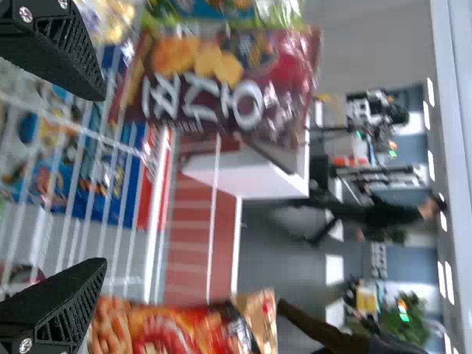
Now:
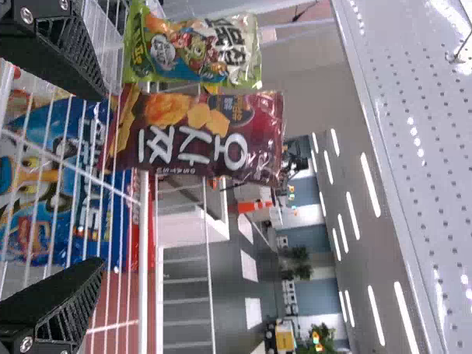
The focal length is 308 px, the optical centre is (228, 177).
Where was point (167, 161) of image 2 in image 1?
[173, 116]
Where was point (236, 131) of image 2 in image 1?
[250, 79]
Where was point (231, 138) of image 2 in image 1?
[242, 89]
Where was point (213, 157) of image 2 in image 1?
[221, 111]
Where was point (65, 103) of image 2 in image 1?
hidden
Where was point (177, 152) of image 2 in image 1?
[182, 106]
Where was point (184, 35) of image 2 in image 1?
out of view
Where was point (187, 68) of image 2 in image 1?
[207, 6]
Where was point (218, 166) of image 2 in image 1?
[229, 122]
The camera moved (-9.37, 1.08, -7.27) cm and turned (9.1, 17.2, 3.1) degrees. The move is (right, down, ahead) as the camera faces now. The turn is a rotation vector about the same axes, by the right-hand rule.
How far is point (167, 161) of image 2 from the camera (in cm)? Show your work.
In image 1: (173, 116)
Lens distortion: small
Without the rotation = (173, 116) rotated by (-9.1, -17.2, -3.1) degrees = (69, 168)
Disparity in x = 69 - 167 = -98 px
Pixels from centre = 69 - 228 = -159 px
Depth = (focal length · move right - pixels from centre · move ahead) / disparity = (308 · (-9.37) - (-159) · (-7.27)) / (-98) = (-2885.96 - 1155.93) / (-98) = -4041.89 / (-98) = 41.2 cm
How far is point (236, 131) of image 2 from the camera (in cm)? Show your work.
In image 1: (250, 79)
Lens distortion: small
Without the rotation = (250, 79) rotated by (-9.1, -17.2, -3.1) degrees = (153, 131)
Disparity in x = 153 - 236 = -83 px
Pixels from centre = 153 - 228 = -75 px
Depth = (focal length · move right - pixels from centre · move ahead) / disparity = (308 · (-9.37) - (-75) · (-7.27)) / (-83) = (-2885.96 - 545.25) / (-83) = -3431.21 / (-83) = 41.3 cm
